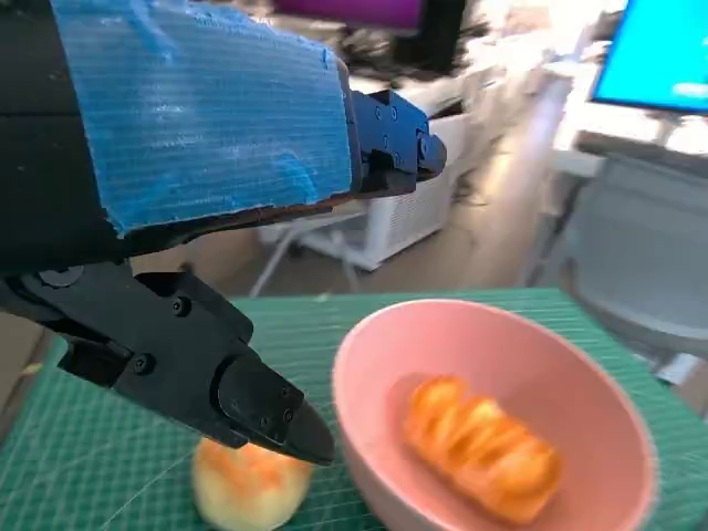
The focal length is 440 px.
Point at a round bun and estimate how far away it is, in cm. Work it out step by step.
Pixel: (251, 487)
Edge pixels: (192, 481), (304, 496)
Apparent span = √((304 − 192)² + (496 − 481)²) = 113 px
True span ≈ 6.9 cm
Distance from the camera = focal length × true span / apparent span = 440 × 6.9 / 113 = 26.9 cm
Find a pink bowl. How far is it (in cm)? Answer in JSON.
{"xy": [507, 356], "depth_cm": 34.2}
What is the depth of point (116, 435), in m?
0.311
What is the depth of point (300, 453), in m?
0.106
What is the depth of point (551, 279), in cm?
107.5
